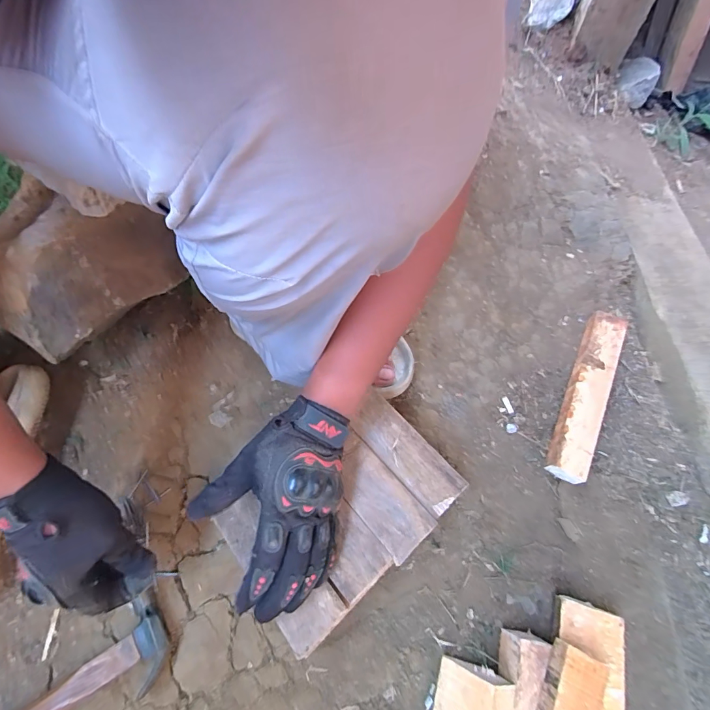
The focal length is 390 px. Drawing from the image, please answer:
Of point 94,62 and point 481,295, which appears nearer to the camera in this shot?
point 94,62

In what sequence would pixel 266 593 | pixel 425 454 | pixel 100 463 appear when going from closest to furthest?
pixel 266 593, pixel 425 454, pixel 100 463

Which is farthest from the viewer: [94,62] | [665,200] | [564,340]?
[665,200]

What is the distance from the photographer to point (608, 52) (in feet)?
2.715

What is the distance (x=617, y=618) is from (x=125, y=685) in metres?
0.540

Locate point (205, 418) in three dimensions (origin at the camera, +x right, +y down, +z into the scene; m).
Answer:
(-0.213, 0.090, 0.550)

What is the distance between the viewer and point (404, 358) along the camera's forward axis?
1.821ft

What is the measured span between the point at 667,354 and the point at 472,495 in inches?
14.37

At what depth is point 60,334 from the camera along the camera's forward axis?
48.8 centimetres

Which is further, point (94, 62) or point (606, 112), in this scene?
point (606, 112)

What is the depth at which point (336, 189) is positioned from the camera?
0.134 meters

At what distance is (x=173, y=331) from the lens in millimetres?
614

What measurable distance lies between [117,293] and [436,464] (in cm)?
47.2

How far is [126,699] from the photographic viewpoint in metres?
0.415

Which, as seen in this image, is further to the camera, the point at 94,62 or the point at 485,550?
the point at 485,550

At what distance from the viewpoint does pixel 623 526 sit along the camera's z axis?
1.645ft

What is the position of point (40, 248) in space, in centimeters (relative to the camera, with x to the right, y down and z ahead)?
(-37.3, -12.6, 45.9)

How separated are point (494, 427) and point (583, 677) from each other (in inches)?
11.19

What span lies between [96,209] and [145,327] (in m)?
0.209

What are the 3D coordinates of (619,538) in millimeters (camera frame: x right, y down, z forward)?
(337, 234, 493)

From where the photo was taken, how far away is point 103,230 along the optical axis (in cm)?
48.7

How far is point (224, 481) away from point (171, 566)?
20.1cm

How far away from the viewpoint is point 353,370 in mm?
374
